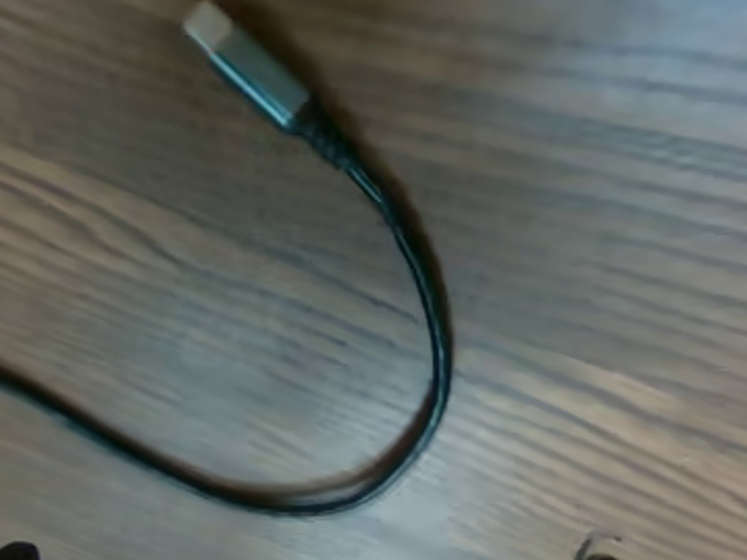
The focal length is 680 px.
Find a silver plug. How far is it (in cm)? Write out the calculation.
Position in the image: (246, 65)
Edge pixels: (192, 12), (298, 112)
Size in the image = √((298 - 192)² + (112 - 12)²) = 146 px
Physical size ≈ 3.1 cm
Depth = focal length · physical size / size in the image = 680 · 3.1 / 146 = 14.4 cm
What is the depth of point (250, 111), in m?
0.15
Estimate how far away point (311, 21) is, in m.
0.14
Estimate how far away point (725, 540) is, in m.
0.18
